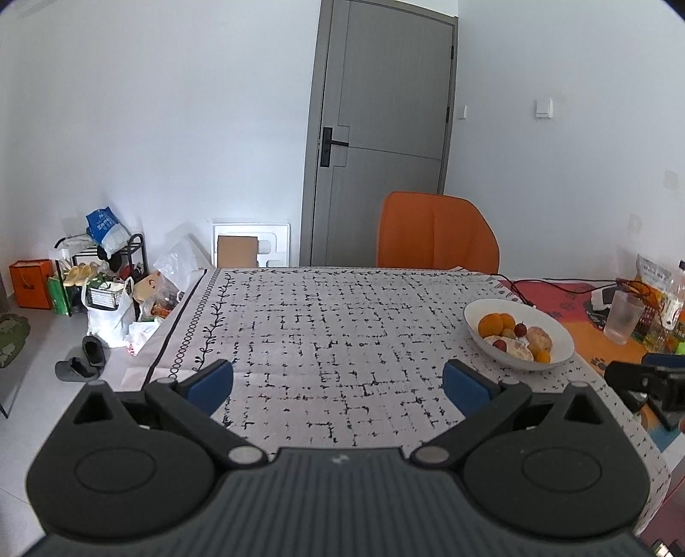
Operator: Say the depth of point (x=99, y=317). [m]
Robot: 1.4 m
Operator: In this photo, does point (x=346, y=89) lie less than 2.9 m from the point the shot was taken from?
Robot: Yep
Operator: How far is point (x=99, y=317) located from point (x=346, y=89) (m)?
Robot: 1.9 m
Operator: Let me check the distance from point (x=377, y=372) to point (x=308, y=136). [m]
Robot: 1.6 m
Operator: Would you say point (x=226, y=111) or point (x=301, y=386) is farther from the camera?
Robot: Point (x=226, y=111)
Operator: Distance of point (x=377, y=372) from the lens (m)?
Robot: 0.4 m
